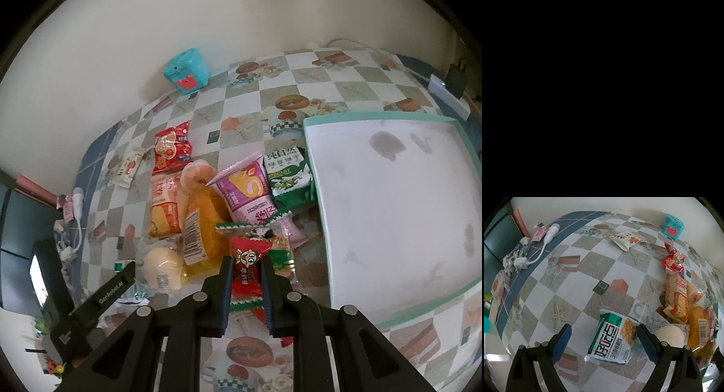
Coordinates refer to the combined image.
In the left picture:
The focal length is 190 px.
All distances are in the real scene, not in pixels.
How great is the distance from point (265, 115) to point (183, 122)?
0.166 m

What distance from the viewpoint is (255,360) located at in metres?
0.152

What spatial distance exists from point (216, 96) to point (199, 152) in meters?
0.143

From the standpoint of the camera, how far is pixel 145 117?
390mm

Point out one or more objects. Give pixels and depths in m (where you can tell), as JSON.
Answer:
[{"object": "red candy packet", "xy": [248, 265], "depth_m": 0.116}, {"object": "plain cream wall", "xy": [91, 60]}, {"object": "white tray", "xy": [392, 196], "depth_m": 0.156}]

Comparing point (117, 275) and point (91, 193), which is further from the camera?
point (91, 193)

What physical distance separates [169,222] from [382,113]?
30.1 cm

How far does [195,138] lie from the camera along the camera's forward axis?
0.282 m

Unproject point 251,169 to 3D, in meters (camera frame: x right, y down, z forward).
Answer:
(0.007, -0.040, 0.173)

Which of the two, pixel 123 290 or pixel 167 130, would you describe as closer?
pixel 123 290

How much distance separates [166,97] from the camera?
384 millimetres

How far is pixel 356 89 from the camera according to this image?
21.3cm

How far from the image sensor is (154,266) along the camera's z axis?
183 mm

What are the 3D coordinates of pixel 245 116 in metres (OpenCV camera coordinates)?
(0.002, -0.148, 0.260)

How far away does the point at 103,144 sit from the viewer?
0.457m

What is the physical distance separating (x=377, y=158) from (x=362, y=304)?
164mm

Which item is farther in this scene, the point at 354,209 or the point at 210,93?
the point at 210,93

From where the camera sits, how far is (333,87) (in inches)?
8.96
